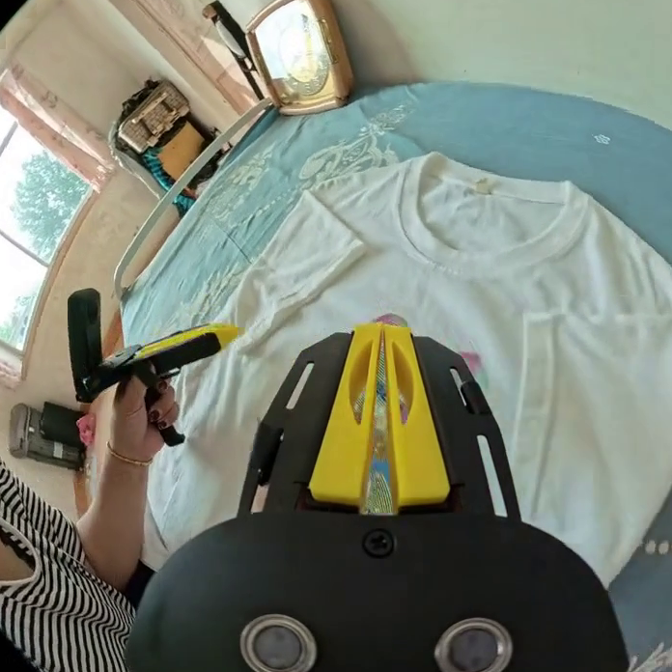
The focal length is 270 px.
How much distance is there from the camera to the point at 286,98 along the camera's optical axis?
78.4 cm

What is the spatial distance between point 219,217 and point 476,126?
68.7 cm

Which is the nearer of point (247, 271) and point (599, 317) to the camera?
point (599, 317)

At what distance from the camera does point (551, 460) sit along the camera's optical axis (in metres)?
0.164

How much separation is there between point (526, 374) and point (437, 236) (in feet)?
0.644

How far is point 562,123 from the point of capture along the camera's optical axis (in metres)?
0.252

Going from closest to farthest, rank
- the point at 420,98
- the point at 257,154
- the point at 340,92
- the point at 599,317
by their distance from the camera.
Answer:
the point at 599,317 < the point at 420,98 < the point at 340,92 < the point at 257,154

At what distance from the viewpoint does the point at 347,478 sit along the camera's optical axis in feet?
0.204

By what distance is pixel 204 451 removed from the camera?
38.7cm

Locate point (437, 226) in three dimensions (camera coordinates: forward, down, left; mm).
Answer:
(310, -141, -126)

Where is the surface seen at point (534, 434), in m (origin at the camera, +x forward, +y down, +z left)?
(0.182, 0.086, -0.167)

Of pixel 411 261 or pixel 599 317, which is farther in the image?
pixel 411 261

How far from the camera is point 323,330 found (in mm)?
346

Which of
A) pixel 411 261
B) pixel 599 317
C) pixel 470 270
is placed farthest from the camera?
pixel 411 261

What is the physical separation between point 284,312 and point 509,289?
0.300 metres

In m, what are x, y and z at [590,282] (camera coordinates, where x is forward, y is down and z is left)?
(0.187, -0.055, -0.249)

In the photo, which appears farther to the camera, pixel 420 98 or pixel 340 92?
pixel 340 92

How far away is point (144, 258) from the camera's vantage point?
280.2 centimetres

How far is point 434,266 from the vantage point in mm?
294

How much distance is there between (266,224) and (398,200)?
306 millimetres

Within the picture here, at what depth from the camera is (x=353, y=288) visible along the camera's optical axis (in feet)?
1.139

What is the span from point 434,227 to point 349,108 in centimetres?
59.0

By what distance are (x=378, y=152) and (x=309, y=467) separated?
1.823ft
